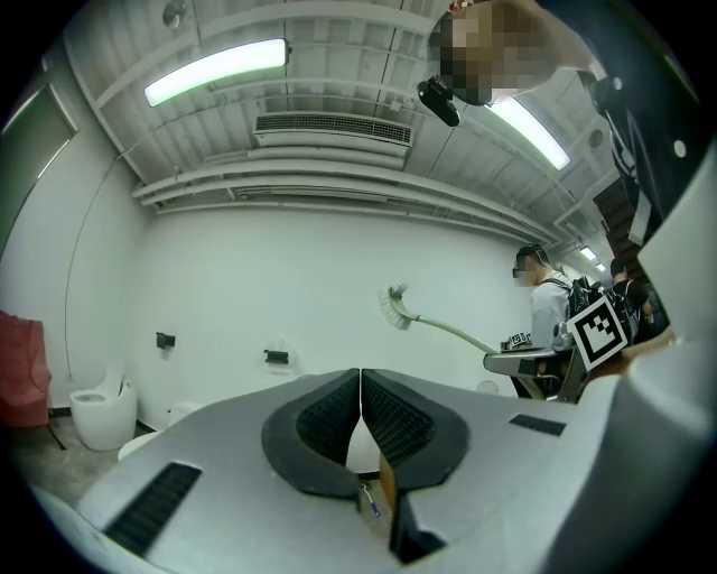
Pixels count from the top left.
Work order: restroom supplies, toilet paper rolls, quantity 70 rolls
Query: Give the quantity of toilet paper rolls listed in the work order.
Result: The work order lists 70 rolls.
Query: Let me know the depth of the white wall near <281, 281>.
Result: 1.38 metres.
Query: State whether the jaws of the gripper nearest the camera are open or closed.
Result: The gripper's jaws are closed, with their tips together.
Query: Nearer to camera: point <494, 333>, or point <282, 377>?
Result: Point <282, 377>.
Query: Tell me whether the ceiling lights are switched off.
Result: No, the ceiling lights are switched on.
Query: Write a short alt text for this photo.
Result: Fisheye view from a gripper in a white-walled room with toilets, a scrubbing brush held up at the right and several people nearby.
